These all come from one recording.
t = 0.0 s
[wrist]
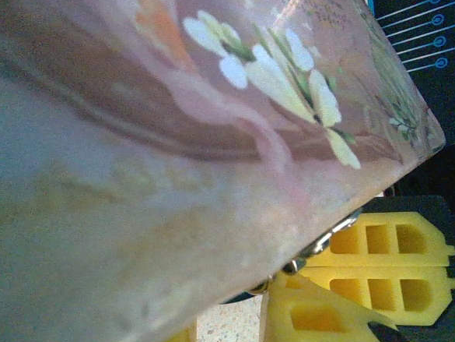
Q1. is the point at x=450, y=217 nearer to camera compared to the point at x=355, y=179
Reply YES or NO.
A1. NO

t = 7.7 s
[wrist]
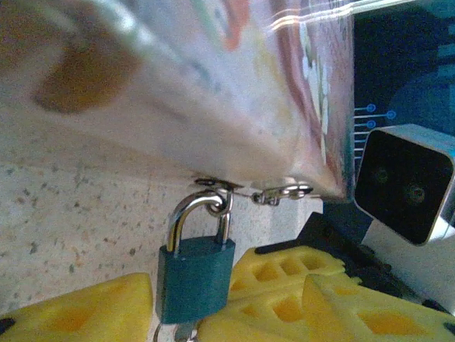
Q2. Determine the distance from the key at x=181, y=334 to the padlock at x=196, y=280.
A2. About 31 millimeters

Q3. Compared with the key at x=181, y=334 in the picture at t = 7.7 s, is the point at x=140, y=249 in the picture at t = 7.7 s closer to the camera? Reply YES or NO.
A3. NO

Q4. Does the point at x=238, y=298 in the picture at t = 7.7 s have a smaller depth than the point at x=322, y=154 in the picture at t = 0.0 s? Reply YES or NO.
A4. NO

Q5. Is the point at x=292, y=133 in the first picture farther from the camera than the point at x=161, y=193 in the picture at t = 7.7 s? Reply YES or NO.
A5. NO

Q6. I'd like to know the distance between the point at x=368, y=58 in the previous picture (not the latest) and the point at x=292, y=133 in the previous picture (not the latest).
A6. About 64 millimeters

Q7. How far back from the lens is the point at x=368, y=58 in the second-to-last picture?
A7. About 114 millimeters

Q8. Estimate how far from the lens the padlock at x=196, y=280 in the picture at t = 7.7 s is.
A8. About 91 millimeters

